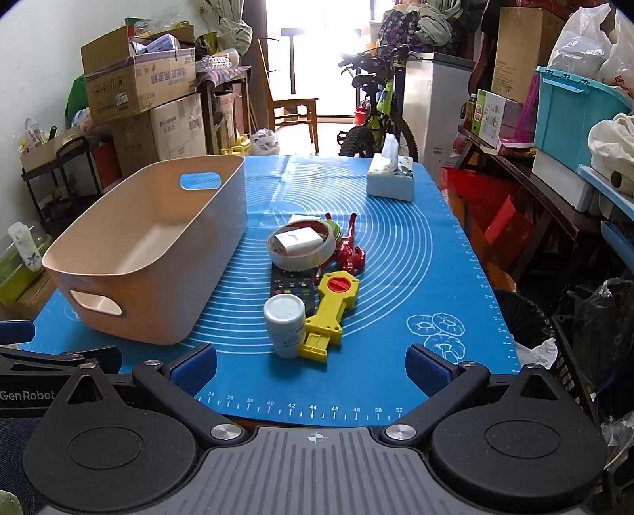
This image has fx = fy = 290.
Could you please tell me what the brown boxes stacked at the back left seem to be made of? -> Cardboard
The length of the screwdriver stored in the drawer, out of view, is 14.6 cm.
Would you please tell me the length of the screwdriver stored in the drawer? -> 14.6 cm
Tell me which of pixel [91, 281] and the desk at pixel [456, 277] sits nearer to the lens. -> Pixel [91, 281]
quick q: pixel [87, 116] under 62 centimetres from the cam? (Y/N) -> N
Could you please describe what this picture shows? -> A robot gripper faces a table with a blue mat holding a beige bin, a roll of tape, a white-lidded container, a yellow toy-like object and other small items, in a cluttered room with cardboard boxes and a bicycle.
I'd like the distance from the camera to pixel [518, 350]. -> 50.8 centimetres
